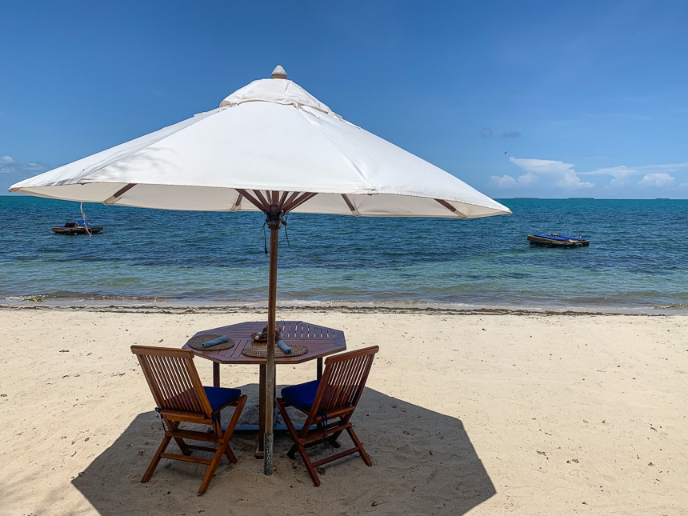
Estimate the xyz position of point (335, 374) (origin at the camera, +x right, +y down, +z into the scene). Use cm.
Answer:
(-6, 82, 341)

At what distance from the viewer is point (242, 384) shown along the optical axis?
17.9 ft

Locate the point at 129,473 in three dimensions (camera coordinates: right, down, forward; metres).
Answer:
(-1.58, 1.59, 3.55)

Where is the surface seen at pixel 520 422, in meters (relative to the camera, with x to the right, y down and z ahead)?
(1.69, 1.58, 4.60)

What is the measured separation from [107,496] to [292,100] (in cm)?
293

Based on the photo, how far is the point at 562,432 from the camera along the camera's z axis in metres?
4.41

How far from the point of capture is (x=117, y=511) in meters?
3.08

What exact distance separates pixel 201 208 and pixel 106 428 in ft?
7.53

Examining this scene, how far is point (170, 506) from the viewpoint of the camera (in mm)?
3162

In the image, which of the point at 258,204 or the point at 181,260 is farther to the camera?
the point at 181,260

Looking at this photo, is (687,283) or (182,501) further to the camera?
(687,283)

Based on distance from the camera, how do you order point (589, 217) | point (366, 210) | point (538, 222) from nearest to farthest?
point (366, 210)
point (538, 222)
point (589, 217)

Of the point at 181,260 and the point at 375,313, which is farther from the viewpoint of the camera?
the point at 181,260

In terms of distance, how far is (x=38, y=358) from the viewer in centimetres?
623

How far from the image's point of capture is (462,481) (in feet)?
11.7

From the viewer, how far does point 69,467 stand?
3.61 m

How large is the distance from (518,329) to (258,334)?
18.5 ft

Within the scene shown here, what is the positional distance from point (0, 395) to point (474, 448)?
475 centimetres

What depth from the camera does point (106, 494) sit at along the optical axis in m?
3.28

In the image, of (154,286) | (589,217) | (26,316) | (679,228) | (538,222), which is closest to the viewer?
(26,316)

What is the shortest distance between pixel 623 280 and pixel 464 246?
525 inches

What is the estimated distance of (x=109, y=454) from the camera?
12.6ft

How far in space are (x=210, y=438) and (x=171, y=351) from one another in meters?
0.74
